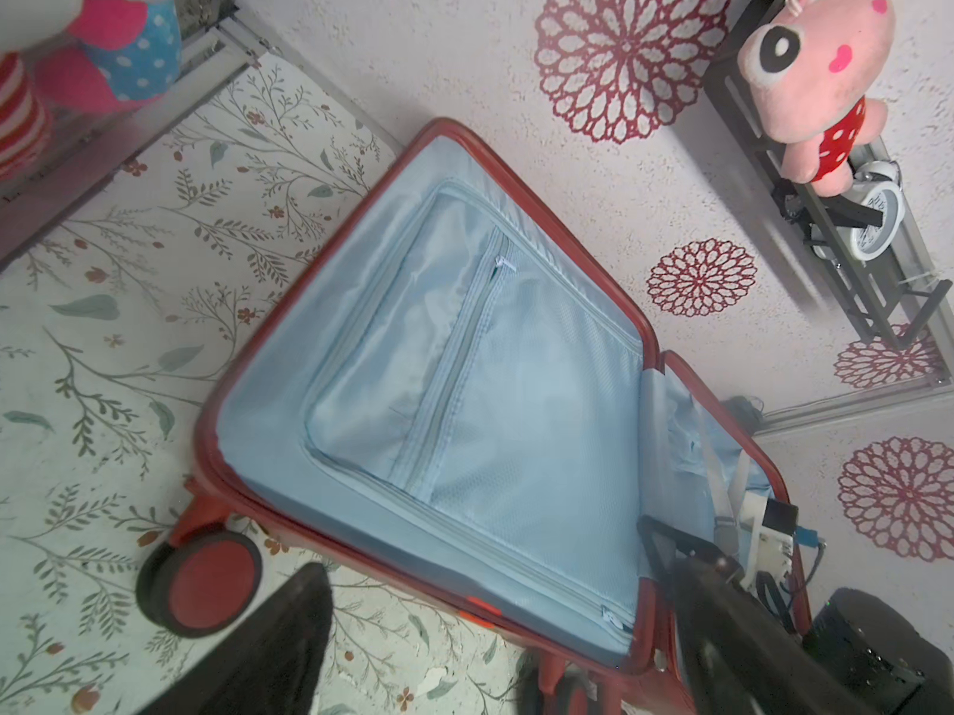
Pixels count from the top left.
| approach-axis distance from the gripper tips to the suitcase located at column 452, row 420 | 20 centimeters. |
| TCP lateral offset to the suitcase located at column 452, row 420 | 5 centimeters to the left. |
